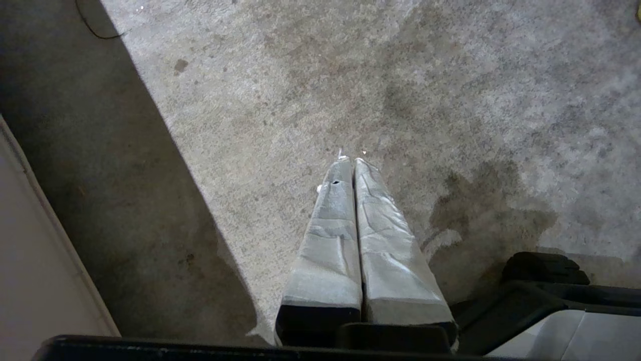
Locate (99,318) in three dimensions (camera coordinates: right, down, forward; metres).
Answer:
(-0.283, 0.171, 0.411)

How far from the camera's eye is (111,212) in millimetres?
558

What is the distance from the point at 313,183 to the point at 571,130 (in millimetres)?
442

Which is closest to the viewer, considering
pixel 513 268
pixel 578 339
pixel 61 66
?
pixel 578 339

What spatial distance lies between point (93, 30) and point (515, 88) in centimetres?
71.1

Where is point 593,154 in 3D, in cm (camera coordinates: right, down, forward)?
(45.9, -5.3, 53.8)

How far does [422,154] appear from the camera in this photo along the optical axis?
54.3cm

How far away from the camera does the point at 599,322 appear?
1.025 ft

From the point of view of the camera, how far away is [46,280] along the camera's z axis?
1.179 feet

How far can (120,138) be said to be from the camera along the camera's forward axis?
0.549 meters

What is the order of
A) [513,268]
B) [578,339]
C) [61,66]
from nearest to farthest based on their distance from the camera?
[578,339]
[513,268]
[61,66]

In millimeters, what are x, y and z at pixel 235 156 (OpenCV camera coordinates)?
(-143, -49, 549)

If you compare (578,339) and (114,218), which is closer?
(578,339)

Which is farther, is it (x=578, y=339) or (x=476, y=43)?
(x=476, y=43)

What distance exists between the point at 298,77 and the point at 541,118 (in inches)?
16.20

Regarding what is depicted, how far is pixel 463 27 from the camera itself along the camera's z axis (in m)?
0.527

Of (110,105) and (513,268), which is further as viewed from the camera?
(110,105)

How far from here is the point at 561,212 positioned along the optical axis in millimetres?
546

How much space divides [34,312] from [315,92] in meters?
0.454

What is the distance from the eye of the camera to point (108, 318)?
429 millimetres

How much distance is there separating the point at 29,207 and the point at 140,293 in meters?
0.247

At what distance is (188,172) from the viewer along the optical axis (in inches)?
21.72

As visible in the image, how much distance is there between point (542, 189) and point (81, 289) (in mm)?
703
